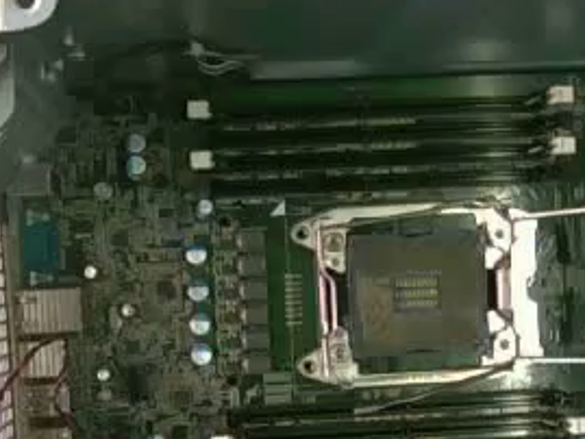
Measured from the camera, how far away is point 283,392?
0.354 m

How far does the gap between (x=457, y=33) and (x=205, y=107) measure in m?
0.099

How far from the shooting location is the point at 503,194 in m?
0.371

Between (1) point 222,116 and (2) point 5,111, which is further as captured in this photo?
(1) point 222,116

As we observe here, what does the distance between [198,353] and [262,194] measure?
71mm

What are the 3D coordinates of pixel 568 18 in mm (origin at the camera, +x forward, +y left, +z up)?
(310, -94, 68)

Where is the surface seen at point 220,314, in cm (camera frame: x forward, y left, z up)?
(35.4, 3.0, -4.0)

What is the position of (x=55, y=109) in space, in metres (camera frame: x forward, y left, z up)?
(0.290, 0.080, 0.037)

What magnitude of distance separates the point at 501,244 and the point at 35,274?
19.2 centimetres

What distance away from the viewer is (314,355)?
14.03 inches

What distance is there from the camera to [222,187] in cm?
35.8

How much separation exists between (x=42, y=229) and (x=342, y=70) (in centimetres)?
13.9

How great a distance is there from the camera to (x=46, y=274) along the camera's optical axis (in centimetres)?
34.4

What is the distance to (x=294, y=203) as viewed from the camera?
1.189ft

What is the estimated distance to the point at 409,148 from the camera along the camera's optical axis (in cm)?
36.9

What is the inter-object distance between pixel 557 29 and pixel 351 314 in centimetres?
13.2

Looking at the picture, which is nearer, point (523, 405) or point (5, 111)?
point (5, 111)

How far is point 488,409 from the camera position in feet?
1.185

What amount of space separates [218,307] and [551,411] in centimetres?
14.8

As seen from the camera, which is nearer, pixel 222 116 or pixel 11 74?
pixel 11 74

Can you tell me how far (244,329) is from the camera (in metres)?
0.353
